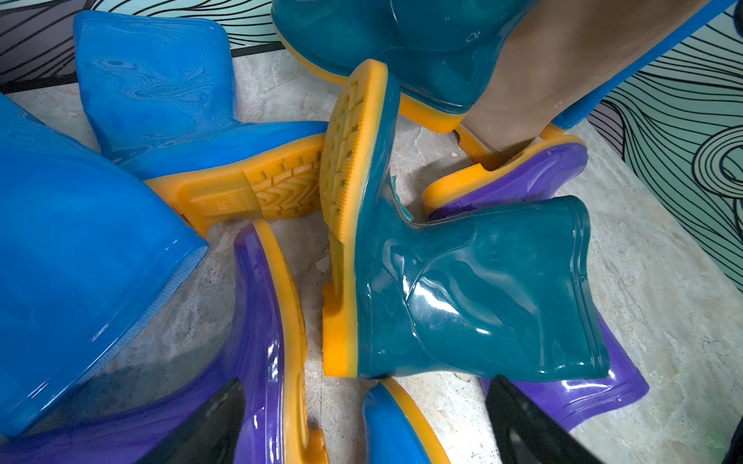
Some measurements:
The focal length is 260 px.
(1) how much left or right till im lined up with the dark teal boot at <465, 292>
Solution: 8.6 cm to the right or so.
(2) Distance from the jaw tips to the blue boot at <99, 252> along the approach axis?
Solution: Approx. 8.9 cm.
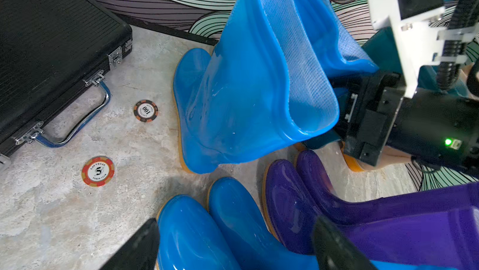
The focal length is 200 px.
(3) how much left or right till im lined up with the red poker chip at <97, 173>
Solution: 20.4 cm to the left or so.
(4) Distance from the jaw tips to the black latched case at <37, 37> along the approach axis?
Solution: Approx. 22.4 cm.
